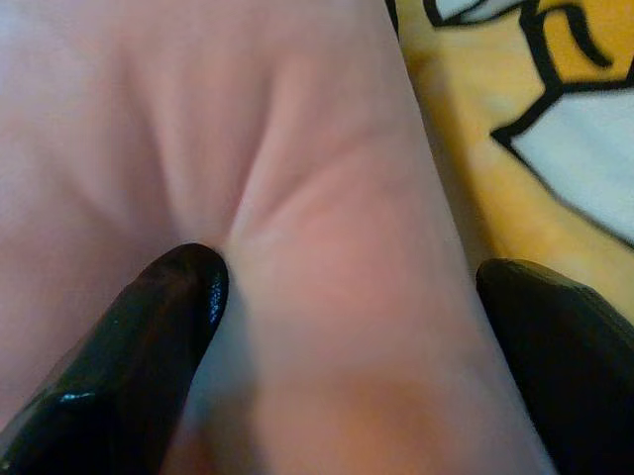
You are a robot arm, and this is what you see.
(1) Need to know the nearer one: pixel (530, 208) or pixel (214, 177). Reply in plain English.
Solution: It's pixel (214, 177).
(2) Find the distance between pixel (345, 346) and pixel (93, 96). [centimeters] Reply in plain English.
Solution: I'd say 8.0 cm.
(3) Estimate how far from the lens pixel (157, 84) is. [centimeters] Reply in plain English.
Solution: Maybe 9.3 cm.
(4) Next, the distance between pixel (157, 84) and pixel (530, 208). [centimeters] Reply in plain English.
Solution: The distance is about 11.2 cm.
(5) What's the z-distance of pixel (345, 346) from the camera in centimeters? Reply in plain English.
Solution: The depth is 8.2 cm.
